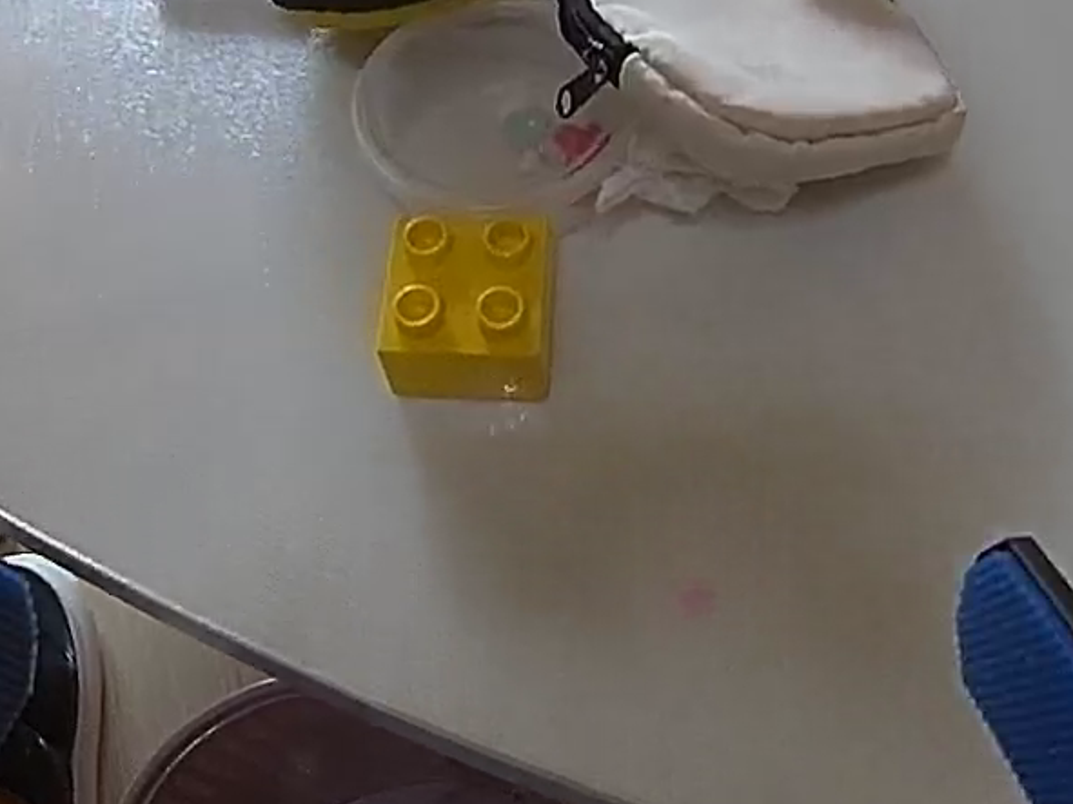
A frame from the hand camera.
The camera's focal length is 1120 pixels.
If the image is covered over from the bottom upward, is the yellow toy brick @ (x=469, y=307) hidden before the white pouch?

yes

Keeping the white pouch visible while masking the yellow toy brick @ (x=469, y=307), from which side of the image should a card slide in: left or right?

left

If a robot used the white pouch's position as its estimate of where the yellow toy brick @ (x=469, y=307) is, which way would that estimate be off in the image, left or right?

right

